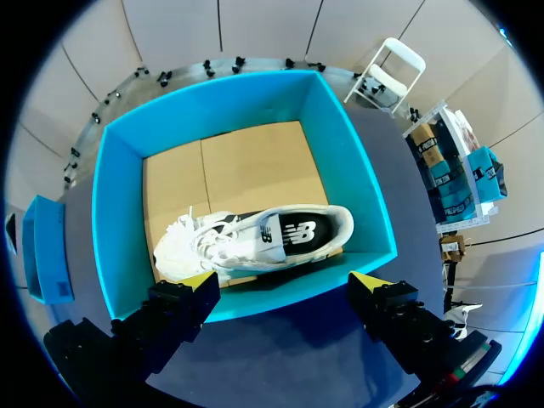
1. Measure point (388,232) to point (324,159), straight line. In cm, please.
It's about 17.1 cm.
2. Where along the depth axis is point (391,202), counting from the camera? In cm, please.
Point (391,202) sits about 35.3 cm away.
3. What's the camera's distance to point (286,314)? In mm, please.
About 277 mm from the camera.
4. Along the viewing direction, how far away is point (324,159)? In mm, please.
300 mm.
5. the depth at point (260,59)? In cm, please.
Around 143.0 cm.
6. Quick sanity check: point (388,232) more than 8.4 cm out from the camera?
yes
